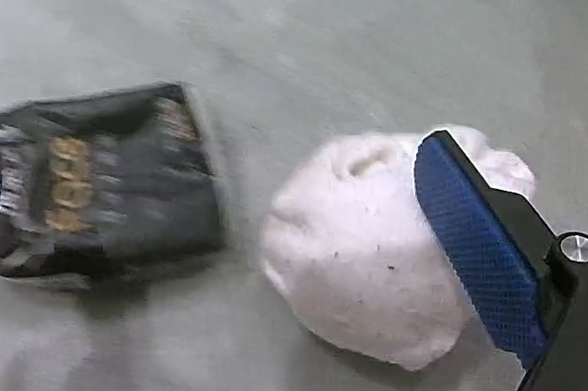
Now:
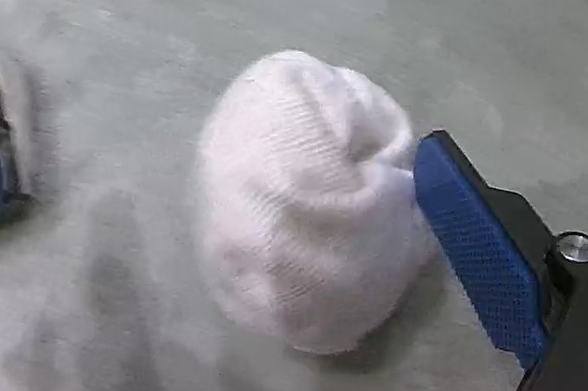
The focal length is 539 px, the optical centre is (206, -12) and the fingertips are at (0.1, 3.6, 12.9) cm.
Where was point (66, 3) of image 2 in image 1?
[237, 39]
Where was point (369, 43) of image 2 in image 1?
[528, 120]
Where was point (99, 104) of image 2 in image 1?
[287, 154]
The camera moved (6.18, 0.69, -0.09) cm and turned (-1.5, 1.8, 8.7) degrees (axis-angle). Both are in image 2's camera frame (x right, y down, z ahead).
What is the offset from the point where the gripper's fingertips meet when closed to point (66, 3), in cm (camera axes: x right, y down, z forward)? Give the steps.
In image 1: (237, 39)
Lens distortion: small
With the camera's turn undone = (237, 39) rotated by (1.5, -1.8, -8.7) degrees = (226, 21)
Disparity in x = 226 - 66 = 160 px
Pixels from centre = 226 - 206 = 20 px
Depth = (focal length * move right - pixels from centre * move ahead) / disparity = (539 * 6.18 - 20 * (-0.09)) / 160 = (3331.02 - (-1.8)) / 160 = 3332.82 / 160 = 20.8 cm
Right of the camera = (x - centre x) * depth / focal length = (66 - 206) * 20.8 / 539 = -5.4 cm
Down from the camera = (y - centre y) * depth / focal length = (3 - (-12)) * 20.8 / 539 = 0.6 cm
Offset = (right, down, depth) - fingertips = (-5.4, 0.6, 20.8) - (0.1, 3.6, 12.9) = (-5.5, -3.0, 7.9) cm
Is that point where the fingertips would close? no
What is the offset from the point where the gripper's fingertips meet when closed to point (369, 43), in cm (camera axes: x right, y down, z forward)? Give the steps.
In image 1: (528, 120)
Lens distortion: too large to triangulate
Estimated depth ~ 16.7 cm
Right of the camera ~ 5.2 cm
Down from the camera ~ 1.8 cm
Offset = (right, down, depth) - fingertips = (5.2, 1.8, 16.7) - (0.1, 3.6, 12.9) = (5.1, -1.8, 3.8) cm
Is that point where the fingertips would close? no
